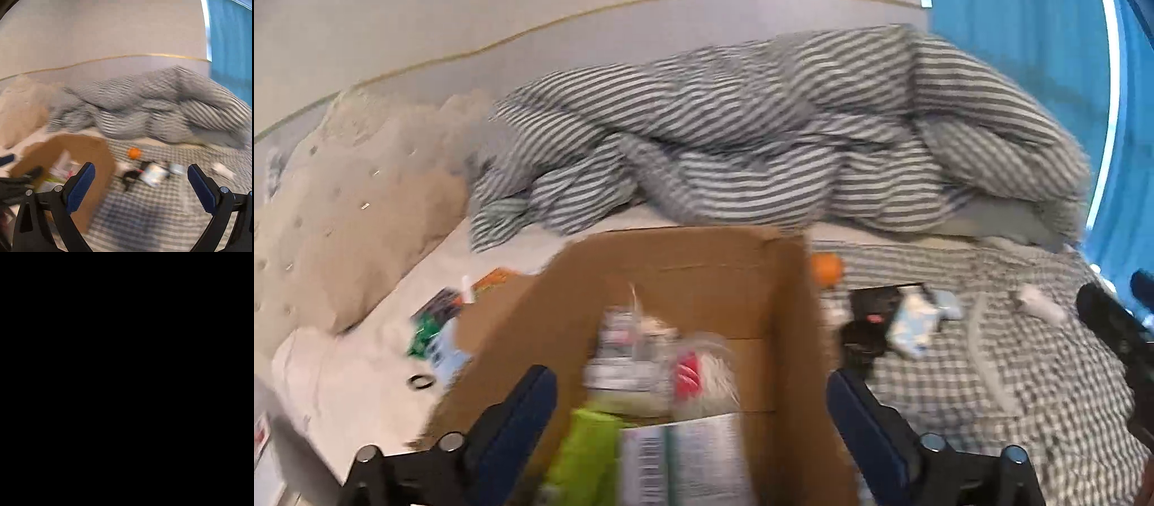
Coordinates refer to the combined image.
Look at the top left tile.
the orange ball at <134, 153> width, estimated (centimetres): 6
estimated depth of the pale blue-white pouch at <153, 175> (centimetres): 37
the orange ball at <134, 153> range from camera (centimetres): 50
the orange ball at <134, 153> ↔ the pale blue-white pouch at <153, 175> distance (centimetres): 15
